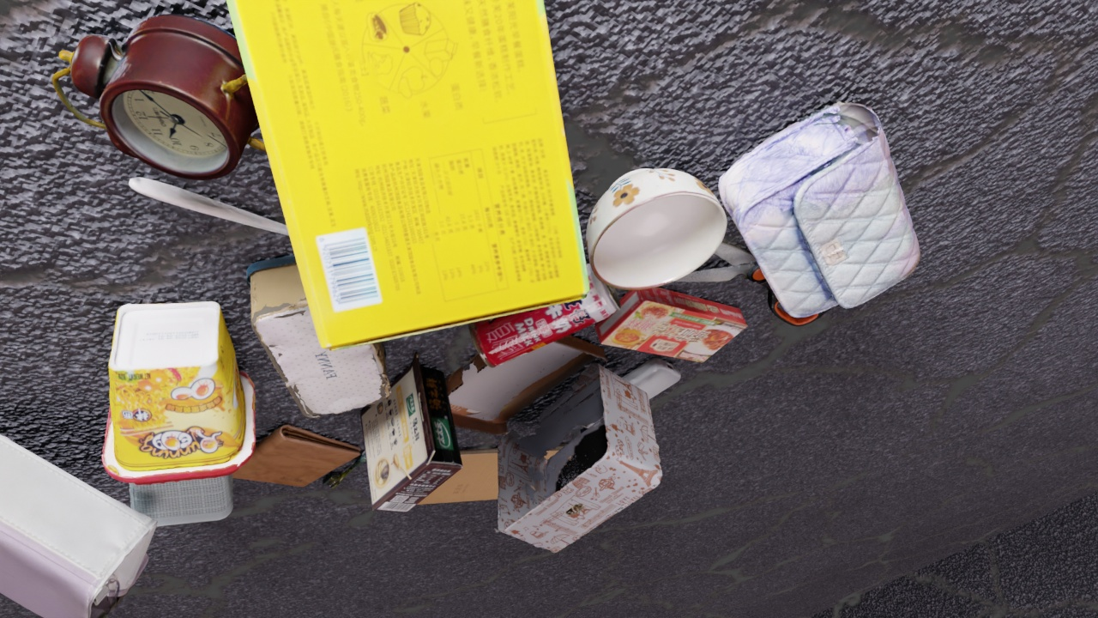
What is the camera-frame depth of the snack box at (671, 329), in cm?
82.0
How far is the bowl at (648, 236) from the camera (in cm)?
64.0
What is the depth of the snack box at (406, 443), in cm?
78.4
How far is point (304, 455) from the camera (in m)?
0.860
